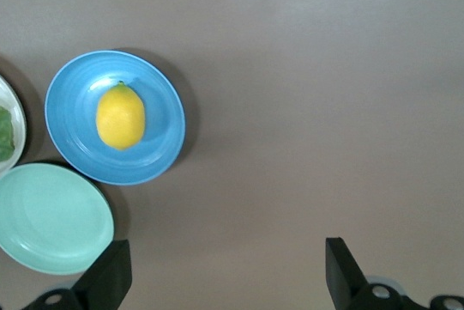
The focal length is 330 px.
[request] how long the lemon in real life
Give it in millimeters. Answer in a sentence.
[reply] At its longest, the lemon measures roughly 91 mm.
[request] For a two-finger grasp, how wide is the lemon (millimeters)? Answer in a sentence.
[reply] The real-world width of the lemon is close to 60 mm.
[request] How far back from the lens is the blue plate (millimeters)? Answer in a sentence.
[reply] Measured from the camera, the blue plate is 476 mm away.
